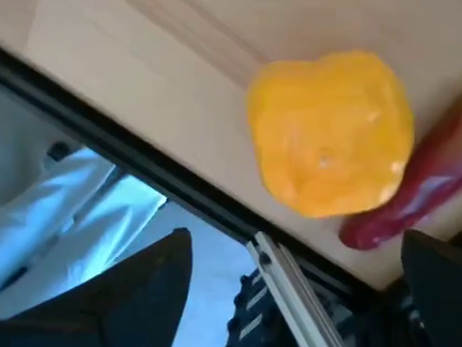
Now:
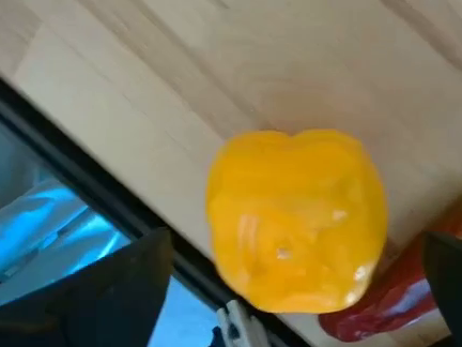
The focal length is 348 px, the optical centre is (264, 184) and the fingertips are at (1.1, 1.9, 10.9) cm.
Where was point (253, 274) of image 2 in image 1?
[297, 185]
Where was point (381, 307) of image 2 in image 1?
[395, 210]
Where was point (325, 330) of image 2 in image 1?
[344, 242]
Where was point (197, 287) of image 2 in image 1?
[225, 225]
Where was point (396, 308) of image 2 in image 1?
[408, 209]
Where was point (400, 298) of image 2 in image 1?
[411, 198]
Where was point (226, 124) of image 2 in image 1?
[236, 67]
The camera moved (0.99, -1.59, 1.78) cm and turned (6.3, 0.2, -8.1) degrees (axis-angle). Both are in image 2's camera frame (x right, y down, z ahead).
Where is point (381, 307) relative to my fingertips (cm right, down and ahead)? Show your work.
In image 1: (395, 210)
Lens distortion: small
Without the rotation = (395, 210) rotated by (-6.3, -0.2, 8.1) degrees = (388, 267)
Shift in y = 267 − 307 = -40 px
Pixels from centre = 267 − 184 = 83 px
Depth = (focal length × move down − pixels from centre × move ahead) ÷ shift = (348 × (-1.59) − 83 × 1.78) ÷ (-40) = (-553.32 − 147.74) ÷ (-40) = -701.06 ÷ (-40) = 17.5 cm
Right of the camera = (x − centre x) × depth ÷ focal length = (381 − 264) × 17.5 ÷ 348 = 5.9 cm
Down from the camera = (y − centre y) × depth ÷ focal length = (307 − 184) × 17.5 ÷ 348 = 6.2 cm
Offset = (right, down, depth) − fingertips = (5.9, 6.2, 17.5) − (1.1, 1.9, 10.9) = (4.8, 4.3, 6.6) cm
Is that point where the fingertips would close? no
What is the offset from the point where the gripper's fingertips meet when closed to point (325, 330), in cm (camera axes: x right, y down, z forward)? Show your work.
In image 1: (344, 242)
Lens distortion: small
Without the rotation = (344, 242) rotated by (-6.3, -0.2, 8.1) degrees = (333, 293)
Shift in y = 293 − 330 = -37 px
Pixels from centre = 293 − 184 = 109 px
Depth = (focal length × move down − pixels from centre × move ahead) ÷ shift = (348 × (-1.59) − 109 × 1.78) ÷ (-37) = (-553.32 − 194.02) ÷ (-37) = -747.34 ÷ (-37) = 20.2 cm
Right of the camera = (x − centre x) × depth ÷ focal length = (325 − 264) × 20.2 ÷ 348 = 3.5 cm
Down from the camera = (y − centre y) × depth ÷ focal length = (330 − 184) × 20.2 ÷ 348 = 8.5 cm
Offset = (right, down, depth) − fingertips = (3.5, 8.5, 20.2) − (1.1, 1.9, 10.9) = (2.4, 6.6, 9.3) cm
Is that point where the fingertips would close? no
